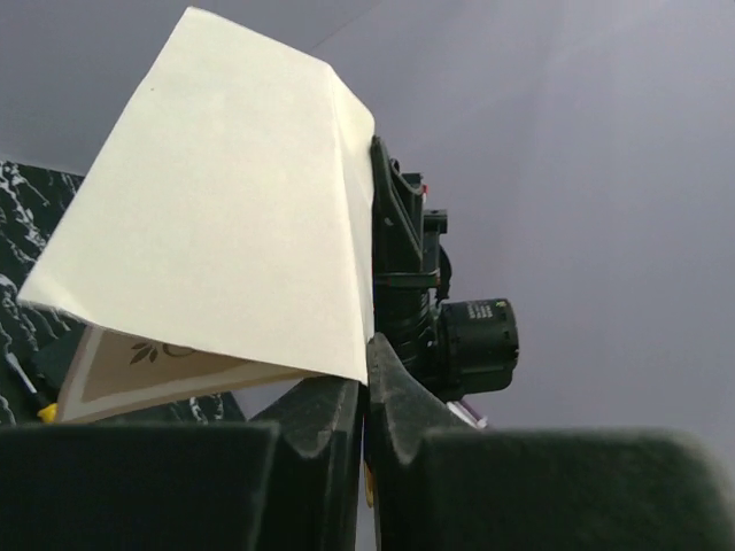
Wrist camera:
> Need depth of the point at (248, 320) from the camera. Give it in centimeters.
Approximately 10.2 cm.
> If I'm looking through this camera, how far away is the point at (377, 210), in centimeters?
The camera is 27.8 cm from the point at (377, 210).
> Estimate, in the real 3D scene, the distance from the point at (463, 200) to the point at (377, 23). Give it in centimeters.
Close to 32.0 cm.
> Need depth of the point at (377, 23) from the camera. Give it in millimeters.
Looks like 803 mm.
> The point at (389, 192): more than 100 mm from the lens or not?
yes
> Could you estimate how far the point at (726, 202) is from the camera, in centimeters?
Around 69.6 cm.
